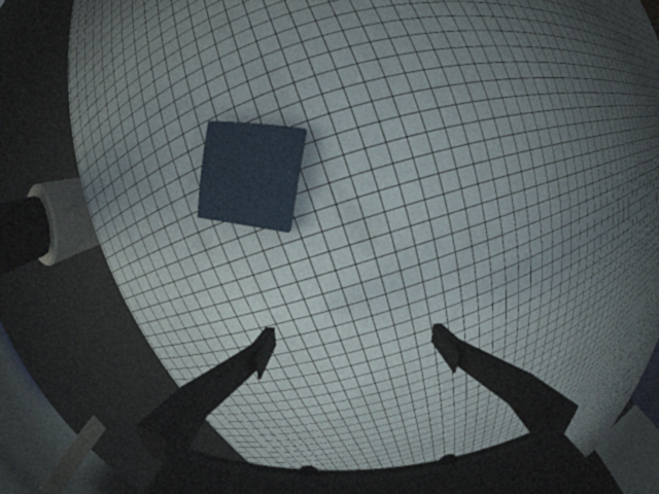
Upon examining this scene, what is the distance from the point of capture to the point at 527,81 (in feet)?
0.42

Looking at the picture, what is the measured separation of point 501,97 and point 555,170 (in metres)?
0.07

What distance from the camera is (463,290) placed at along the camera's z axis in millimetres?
173

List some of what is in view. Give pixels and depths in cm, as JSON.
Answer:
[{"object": "tile", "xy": [250, 174], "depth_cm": 14.7}]

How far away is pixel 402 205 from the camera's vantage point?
158 mm

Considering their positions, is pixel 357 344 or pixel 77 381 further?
pixel 77 381

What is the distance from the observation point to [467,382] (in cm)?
20.0

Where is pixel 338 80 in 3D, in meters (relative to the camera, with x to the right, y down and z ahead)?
(0.005, -0.102, 0.137)

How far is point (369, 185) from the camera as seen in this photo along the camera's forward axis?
0.509 feet

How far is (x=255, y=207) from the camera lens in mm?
152

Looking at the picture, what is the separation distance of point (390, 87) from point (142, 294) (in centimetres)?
24.9

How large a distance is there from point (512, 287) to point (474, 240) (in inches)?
2.38

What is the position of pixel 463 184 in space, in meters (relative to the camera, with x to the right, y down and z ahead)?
(0.089, -0.041, 0.152)

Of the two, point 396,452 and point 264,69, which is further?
point 396,452

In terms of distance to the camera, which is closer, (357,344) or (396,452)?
(357,344)

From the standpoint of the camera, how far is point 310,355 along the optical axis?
19.1 cm

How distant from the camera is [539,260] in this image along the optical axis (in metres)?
0.17

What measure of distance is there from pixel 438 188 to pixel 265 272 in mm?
127
